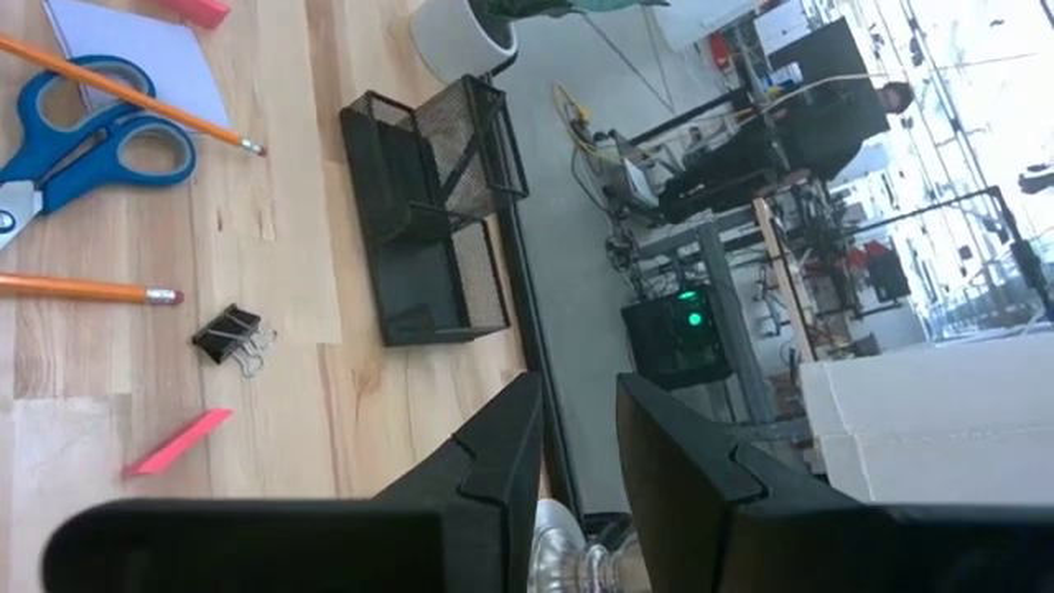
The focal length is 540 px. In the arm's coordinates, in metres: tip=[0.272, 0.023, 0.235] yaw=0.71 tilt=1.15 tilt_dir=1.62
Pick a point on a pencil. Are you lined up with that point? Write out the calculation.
Pencil: at (239, 140)
Spot straight below the gripper: (97, 478)
Error right in the picture ≈ 0.014 m
Error up in the picture ≈ 0.212 m
Picture right, in the arm's axes = (cos(yaw), sin(yaw)) = (cos(0.71), sin(0.71)) = (0.758, 0.652)
Picture up, in the arm's axes = (-sin(yaw), cos(yaw)) = (-0.652, 0.758)
Move = error right × picture right + error up × picture up = 0.014 × (0.758, 0.652) + 0.212 × (-0.652, 0.758) = (-0.128, 0.170) m
New position = tip + move = (0.272, 0.023) + (-0.128, 0.170) = (0.144, 0.193) m
Distance to move = √((-0.128)² + 0.170²) = 0.213 m
Lined up (within 0.02 m)? 0.213 ≥ 0.02, so no
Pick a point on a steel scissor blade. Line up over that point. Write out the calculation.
Steel scissor blade: at (20, 196)
Spot straight below the gripper: (97, 478)
Error right in the picture ≈ -0.067 m
Error up in the picture ≈ 0.118 m
Picture right, in the arm's axes = (cos(yaw), sin(yaw)) = (cos(0.71), sin(0.71)) = (0.758, 0.652)
Picture up, in the arm's axes = (-sin(yaw), cos(yaw)) = (-0.652, 0.758)
Move = error right × picture right + error up × picture up = -0.067 × (0.758, 0.652) + 0.118 × (-0.652, 0.758) = (-0.128, 0.046) m
New position = tip + move = (0.272, 0.023) + (-0.128, 0.046) = (0.144, 0.069) m
Distance to move = √((-0.128)² + 0.046²) = 0.136 m
Already lined up (within 0.02 m)? 0.136 ≥ 0.02, so no
